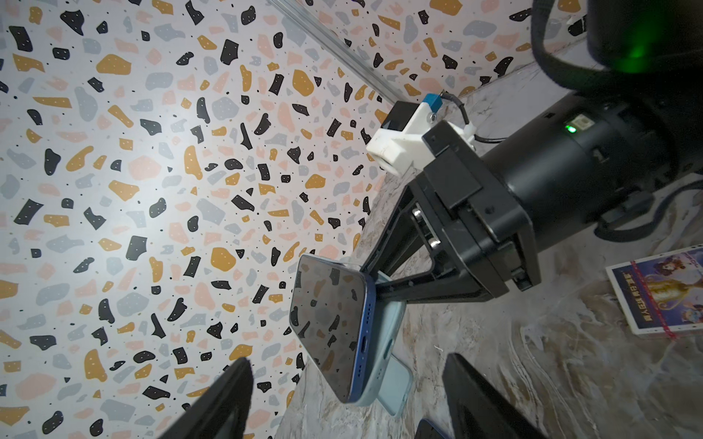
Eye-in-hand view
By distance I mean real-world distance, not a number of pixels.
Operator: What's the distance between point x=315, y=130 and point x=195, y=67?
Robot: It comes to 311 mm.
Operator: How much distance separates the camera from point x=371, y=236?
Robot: I'd estimate 697 mm.
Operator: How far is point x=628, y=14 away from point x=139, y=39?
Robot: My estimate is 790 mm.
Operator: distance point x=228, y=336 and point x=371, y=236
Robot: Somewhere around 469 mm.
